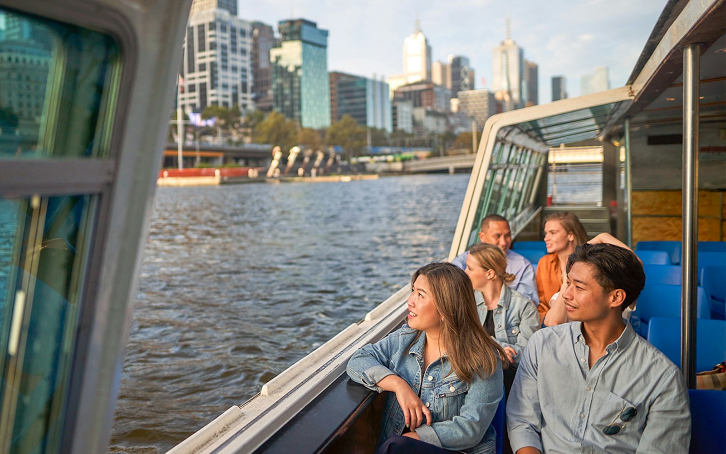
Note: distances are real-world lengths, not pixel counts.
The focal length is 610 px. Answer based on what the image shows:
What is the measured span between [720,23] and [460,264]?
2337 mm

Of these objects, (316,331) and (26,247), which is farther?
(316,331)

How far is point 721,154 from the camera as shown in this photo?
778 cm

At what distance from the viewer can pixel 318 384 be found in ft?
8.26

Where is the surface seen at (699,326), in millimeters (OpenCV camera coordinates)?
(1749, 517, 3186)

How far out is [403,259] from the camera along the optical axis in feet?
70.6

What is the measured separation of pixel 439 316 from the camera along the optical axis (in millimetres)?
2363

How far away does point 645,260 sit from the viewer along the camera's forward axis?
565cm

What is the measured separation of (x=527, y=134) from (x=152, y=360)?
6534 millimetres

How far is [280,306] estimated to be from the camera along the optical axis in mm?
13906

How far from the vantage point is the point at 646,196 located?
915 cm

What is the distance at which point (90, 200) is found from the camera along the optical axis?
1123 mm

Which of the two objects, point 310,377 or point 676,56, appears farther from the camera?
point 676,56

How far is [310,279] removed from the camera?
17.6m

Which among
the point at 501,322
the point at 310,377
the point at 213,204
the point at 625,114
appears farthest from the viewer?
the point at 213,204

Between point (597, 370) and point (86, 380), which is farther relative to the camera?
point (597, 370)

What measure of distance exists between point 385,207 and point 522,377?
43.0 m

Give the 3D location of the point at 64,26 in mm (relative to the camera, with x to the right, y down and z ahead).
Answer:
(-497, -334, 1021)

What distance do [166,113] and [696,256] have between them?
259cm

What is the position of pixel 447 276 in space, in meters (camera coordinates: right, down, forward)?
(0.33, 0.19, 2.38)

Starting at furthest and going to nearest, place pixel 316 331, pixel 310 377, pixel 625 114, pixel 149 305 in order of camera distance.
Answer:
pixel 149 305 > pixel 316 331 > pixel 625 114 > pixel 310 377

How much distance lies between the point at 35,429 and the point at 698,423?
2.09m

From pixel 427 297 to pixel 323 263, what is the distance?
18586 mm
